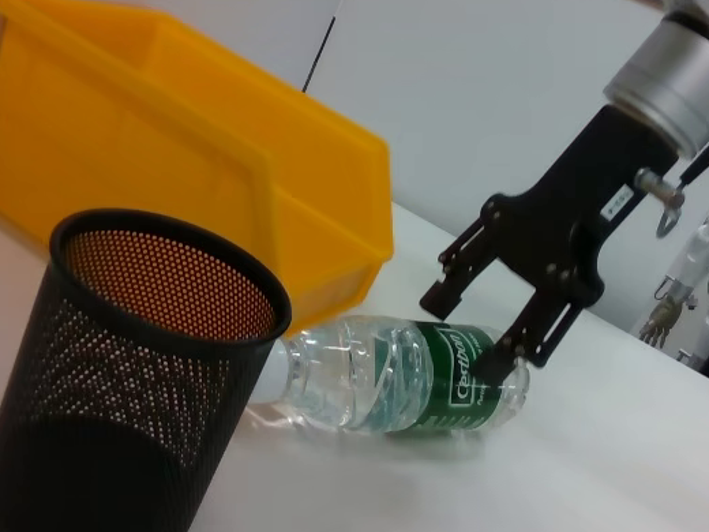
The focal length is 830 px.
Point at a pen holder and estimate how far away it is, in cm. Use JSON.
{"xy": [120, 415], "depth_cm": 26.8}
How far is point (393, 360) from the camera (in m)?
0.418
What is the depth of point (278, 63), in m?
0.772
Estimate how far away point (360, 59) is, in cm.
82.8
